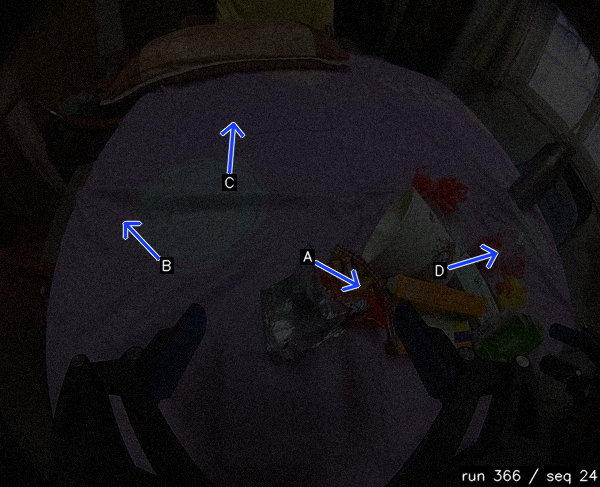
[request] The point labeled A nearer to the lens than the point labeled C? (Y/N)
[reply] Y
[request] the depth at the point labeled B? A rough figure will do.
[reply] ~8 inches
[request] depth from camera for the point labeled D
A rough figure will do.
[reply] ~8 inches
